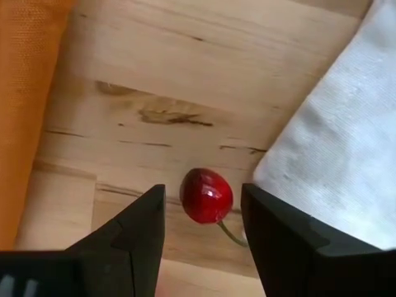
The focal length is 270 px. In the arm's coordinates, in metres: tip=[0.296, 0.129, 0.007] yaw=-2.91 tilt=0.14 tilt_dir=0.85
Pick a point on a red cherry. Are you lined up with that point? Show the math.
Red cherry: at (206, 195)
Going straight down, the gripper lands at: (208, 188)
Error right in the image ≈ -0.001 m
Error up in the image ≈ -0.003 m
Image right, in the arm's axes = (cos(yaw), sin(yaw)) = (cos(-2.91), sin(-2.91)) = (-0.973, -0.230)
Image up, in the arm's axes = (-sin(yaw), cos(yaw)) = (0.230, -0.973)
Move = error right × image right + error up × image up = -0.001 × (-0.973, -0.230) + (-0.003) × (0.230, -0.973) = (0.000, 0.003) m
New position = tip + move = (0.296, 0.129) + (0.000, 0.003) = (0.296, 0.132) m
Distance to move = √(0.000² + 0.003²) = 0.003 m
Lined up (within 0.02 m)? 0.003 < 0.02, so yes
